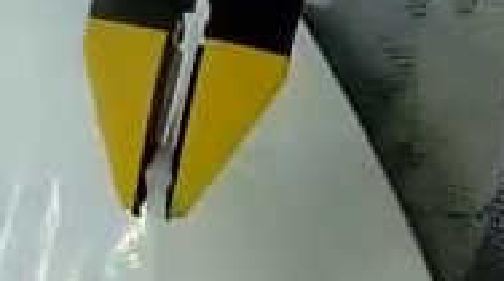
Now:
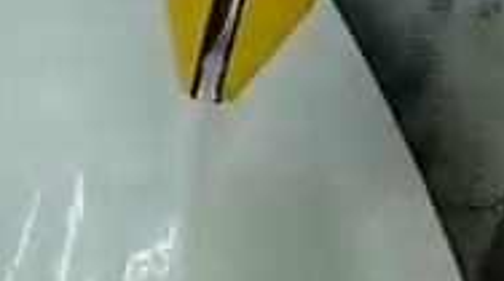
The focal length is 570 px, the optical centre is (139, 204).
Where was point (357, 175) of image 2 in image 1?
[330, 188]
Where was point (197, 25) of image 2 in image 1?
moved
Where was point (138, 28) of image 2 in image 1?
hidden
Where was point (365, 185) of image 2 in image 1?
[339, 199]
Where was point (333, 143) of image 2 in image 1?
[305, 157]
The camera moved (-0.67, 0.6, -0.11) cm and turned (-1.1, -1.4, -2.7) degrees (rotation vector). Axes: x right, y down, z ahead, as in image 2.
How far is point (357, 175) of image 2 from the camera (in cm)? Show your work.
Same point in image 1: (330, 188)
Lens distortion: too large to triangulate
Depth ≈ 25.1 cm
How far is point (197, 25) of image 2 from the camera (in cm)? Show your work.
Same point in image 1: it moved, so can't triangulate
Depth ≈ 17.5 cm
